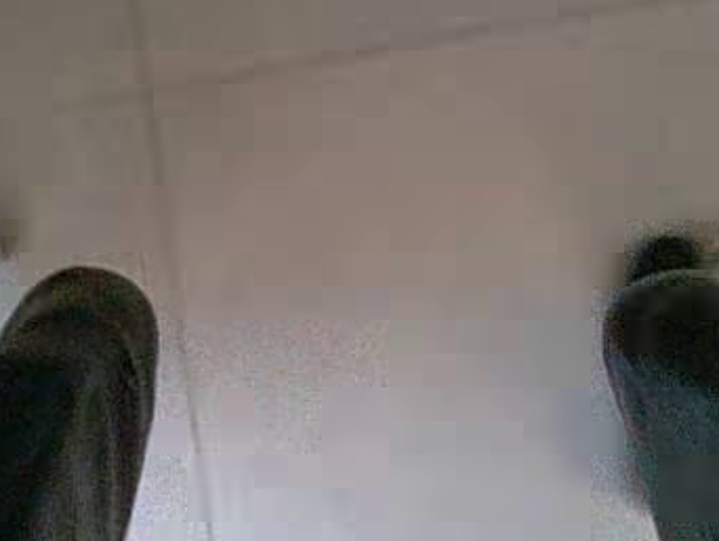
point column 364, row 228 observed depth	25 inches
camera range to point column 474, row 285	25 inches
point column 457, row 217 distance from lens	25 inches
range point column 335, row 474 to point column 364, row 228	8 inches
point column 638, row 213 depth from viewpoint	24 inches
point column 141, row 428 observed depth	4 inches
